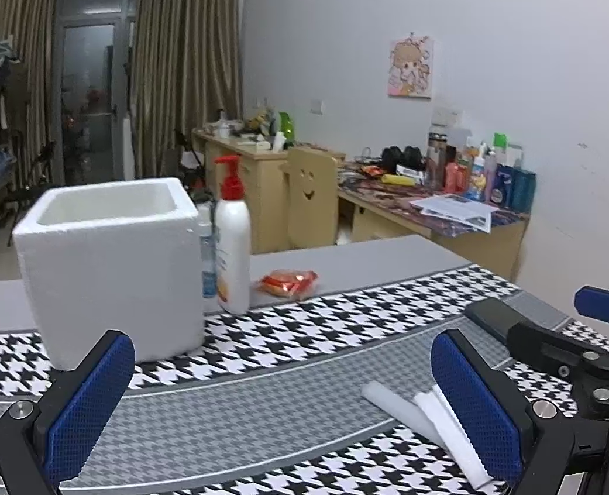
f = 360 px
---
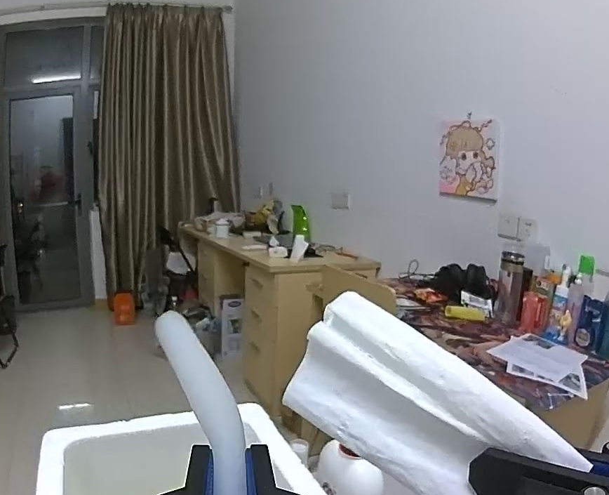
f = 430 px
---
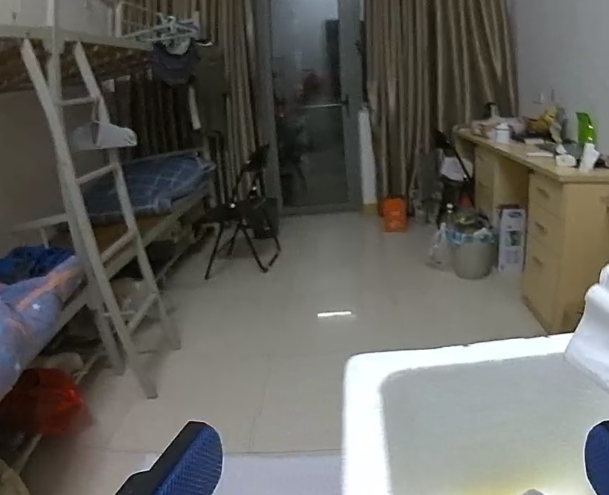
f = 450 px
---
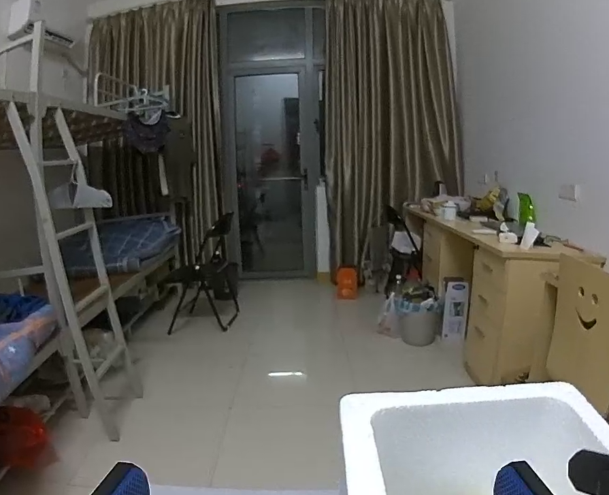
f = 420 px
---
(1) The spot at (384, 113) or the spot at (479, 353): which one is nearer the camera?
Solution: The spot at (479, 353)
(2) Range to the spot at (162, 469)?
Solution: Around 54.0 inches
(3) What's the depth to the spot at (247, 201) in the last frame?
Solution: Around 151.8 inches
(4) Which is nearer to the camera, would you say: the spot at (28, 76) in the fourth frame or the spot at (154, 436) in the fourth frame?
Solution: The spot at (154, 436) in the fourth frame
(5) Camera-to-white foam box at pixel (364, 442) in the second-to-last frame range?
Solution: Around 7.1 inches
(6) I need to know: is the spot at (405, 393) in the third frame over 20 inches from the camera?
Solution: No
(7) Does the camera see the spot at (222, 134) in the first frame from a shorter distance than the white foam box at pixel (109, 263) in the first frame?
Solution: No
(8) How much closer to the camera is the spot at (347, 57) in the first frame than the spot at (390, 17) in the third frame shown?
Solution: 48.2 inches
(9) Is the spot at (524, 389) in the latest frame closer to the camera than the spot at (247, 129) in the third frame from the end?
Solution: Yes
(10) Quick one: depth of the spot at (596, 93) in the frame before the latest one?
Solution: Around 78.3 inches
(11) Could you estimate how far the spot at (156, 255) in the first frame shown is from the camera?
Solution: Around 12.1 inches
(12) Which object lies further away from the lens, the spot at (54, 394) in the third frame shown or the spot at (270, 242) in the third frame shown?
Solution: The spot at (270, 242) in the third frame shown
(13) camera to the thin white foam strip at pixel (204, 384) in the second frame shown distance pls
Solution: Around 4.9 inches
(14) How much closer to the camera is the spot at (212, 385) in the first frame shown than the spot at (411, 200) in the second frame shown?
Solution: 61.7 inches
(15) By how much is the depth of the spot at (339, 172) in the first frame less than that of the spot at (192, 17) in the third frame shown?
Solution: 72.1 inches
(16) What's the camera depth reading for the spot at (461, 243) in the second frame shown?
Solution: Around 64.5 inches
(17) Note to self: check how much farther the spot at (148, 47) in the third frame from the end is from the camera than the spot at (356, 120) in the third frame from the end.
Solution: Around 43.2 inches
